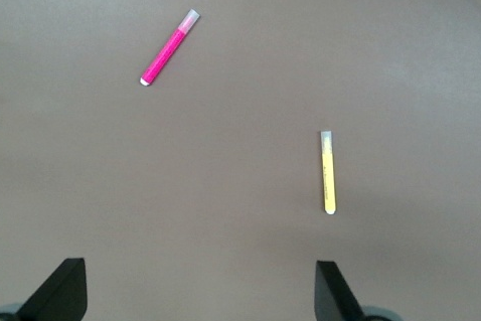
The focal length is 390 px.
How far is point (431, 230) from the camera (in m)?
0.628
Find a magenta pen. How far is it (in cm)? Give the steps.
Position in the image: (182, 30)
Edges: (143, 84), (196, 11)
Size in pixels = sqrt((196 - 143)^2 + (84 - 11)^2) = 90 px
True size ≈ 13.3 cm
Distance from the camera = focal length * true size / size in pixels = 390 * 13.3 / 90 = 57.6 cm
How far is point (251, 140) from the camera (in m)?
0.607
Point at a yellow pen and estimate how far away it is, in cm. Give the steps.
Position in the image: (325, 136)
Edges: (326, 131), (331, 213)
Size in pixels = sqrt((331 - 326)^2 + (213 - 131)^2) = 82 px
True size ≈ 13.2 cm
Distance from the camera = focal length * true size / size in pixels = 390 * 13.2 / 82 = 62.8 cm
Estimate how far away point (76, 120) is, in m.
0.601
